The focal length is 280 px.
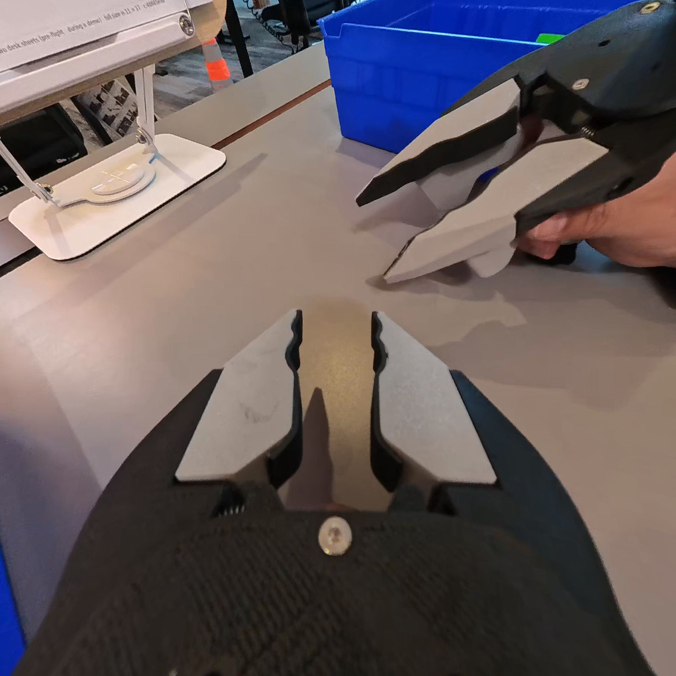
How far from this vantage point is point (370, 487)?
153mm

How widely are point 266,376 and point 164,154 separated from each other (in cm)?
43.7

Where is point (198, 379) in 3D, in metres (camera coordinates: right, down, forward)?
(-0.097, 0.029, 0.198)

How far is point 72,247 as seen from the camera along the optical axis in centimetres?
28.7

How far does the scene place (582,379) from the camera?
17.1 cm

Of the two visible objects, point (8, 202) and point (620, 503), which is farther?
point (8, 202)

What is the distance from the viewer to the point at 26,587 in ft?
0.47

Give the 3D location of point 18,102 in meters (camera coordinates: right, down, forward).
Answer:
(-0.215, -0.159, 0.191)

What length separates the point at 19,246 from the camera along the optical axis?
0.30 meters

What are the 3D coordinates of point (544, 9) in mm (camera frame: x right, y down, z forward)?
(224, -355, 307)

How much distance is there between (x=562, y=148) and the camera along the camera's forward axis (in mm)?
124

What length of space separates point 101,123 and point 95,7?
2.30m

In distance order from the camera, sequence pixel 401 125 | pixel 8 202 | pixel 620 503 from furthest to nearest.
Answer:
pixel 8 202 > pixel 401 125 > pixel 620 503

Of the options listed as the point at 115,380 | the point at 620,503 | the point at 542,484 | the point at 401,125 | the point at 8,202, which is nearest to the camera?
the point at 542,484

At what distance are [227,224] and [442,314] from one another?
229mm

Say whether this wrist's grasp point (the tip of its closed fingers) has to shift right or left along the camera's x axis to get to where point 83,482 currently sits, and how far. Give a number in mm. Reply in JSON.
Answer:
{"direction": "left", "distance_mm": 150}

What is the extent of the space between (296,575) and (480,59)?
32.4 cm

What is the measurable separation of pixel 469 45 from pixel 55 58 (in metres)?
0.30

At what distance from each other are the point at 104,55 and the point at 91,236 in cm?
15.7

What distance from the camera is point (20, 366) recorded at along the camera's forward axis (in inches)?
8.61

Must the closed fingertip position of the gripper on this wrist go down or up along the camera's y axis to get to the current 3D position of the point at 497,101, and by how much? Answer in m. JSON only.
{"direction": "up", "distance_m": 0.112}

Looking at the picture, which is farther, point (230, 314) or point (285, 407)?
point (230, 314)

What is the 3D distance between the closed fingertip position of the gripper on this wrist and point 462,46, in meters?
0.24

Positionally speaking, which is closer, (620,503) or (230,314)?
(620,503)

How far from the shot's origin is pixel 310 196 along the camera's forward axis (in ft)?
0.98

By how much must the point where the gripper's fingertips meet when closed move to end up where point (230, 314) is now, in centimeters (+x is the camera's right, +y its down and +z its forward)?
(-8.6, -0.4, 7.3)

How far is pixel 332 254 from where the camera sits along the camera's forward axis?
0.821ft
